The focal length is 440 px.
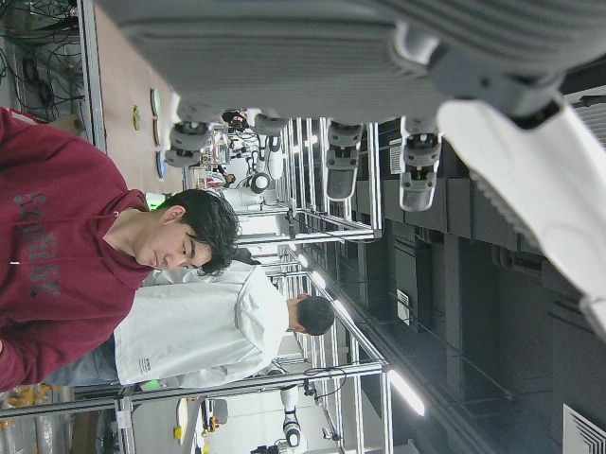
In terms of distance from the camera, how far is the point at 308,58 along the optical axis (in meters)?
0.096

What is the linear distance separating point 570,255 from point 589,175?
2.1 centimetres

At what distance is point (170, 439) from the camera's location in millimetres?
2709

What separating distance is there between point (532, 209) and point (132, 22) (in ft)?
0.326

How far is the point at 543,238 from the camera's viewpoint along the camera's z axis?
0.111 metres

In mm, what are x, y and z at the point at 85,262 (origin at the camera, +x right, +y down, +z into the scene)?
(-538, 91, 1074)

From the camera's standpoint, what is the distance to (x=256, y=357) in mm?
1878

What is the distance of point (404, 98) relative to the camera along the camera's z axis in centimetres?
11.0

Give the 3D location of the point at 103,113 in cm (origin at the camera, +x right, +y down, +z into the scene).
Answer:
(-83.2, -46.3, 181.0)

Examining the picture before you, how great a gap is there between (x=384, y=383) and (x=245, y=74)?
2.183 metres

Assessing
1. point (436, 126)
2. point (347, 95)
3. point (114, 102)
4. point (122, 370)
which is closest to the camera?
point (347, 95)

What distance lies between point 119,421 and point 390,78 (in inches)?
83.99

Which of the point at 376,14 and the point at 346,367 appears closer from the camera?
the point at 376,14

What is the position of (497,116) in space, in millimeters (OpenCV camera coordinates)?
(41, -23, 93)

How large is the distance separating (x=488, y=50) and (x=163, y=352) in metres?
1.823

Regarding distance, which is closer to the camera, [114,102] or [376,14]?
[376,14]

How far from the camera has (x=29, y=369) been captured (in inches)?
41.69

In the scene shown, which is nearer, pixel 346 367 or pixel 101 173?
pixel 101 173

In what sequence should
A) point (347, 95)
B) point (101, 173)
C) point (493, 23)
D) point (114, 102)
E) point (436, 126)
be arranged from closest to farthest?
point (493, 23), point (347, 95), point (436, 126), point (101, 173), point (114, 102)

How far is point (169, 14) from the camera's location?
0.087 meters

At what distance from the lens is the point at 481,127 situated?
0.098 meters

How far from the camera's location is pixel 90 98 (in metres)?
1.764

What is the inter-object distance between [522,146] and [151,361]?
1.815 metres
